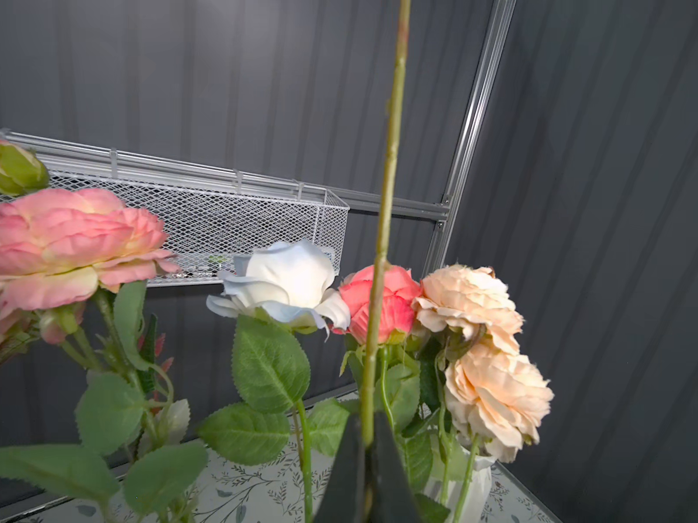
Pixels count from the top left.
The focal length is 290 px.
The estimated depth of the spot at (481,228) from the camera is 69.5 cm.
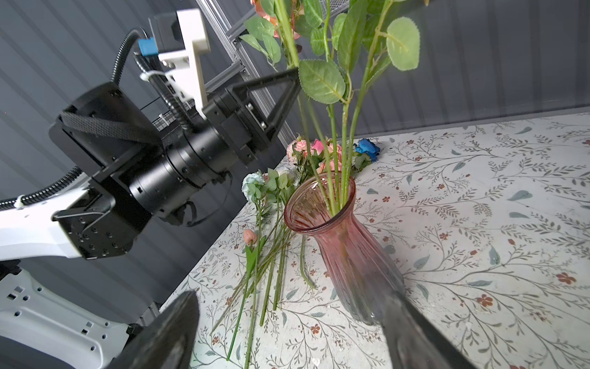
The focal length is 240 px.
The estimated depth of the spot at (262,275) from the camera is 57.4 cm.
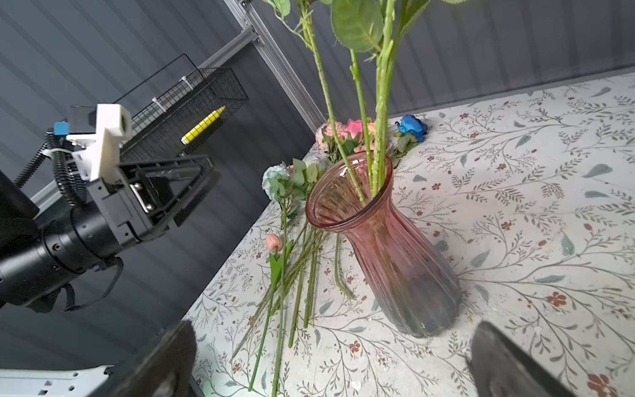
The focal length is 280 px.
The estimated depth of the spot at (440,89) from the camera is 67.0 cm.
